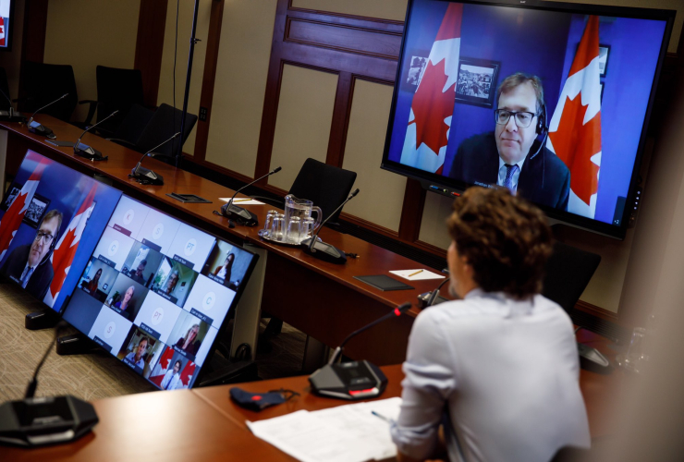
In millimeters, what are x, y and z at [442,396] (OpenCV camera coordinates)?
(193, 320, 1250)

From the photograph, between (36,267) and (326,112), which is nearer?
(36,267)

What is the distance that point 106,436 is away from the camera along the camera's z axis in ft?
4.28

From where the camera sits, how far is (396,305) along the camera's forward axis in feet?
7.69

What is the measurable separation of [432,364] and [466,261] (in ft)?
0.73

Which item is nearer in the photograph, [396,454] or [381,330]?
[396,454]

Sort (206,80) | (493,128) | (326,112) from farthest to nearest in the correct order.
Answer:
1. (206,80)
2. (326,112)
3. (493,128)

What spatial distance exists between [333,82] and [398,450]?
4.67 meters

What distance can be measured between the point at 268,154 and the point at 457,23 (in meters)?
2.39

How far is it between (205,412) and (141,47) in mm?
6740

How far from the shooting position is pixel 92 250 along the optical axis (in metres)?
3.08

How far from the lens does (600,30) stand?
3783 millimetres

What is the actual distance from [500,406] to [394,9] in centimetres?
449

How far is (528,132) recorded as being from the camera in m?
4.14

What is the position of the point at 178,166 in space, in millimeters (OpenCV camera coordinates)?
(-1218, -480, 4840)

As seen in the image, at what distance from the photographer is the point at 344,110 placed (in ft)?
18.2

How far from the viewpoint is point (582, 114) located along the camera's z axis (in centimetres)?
387

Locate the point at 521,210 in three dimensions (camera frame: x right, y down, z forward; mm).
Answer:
(360, -42, 1298)

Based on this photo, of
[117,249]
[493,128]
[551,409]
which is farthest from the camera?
[493,128]

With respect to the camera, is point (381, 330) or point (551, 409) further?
point (381, 330)

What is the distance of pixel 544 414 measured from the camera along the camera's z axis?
1.23 m

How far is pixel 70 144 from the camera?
14.3 ft

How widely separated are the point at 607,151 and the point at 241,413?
3.02 meters
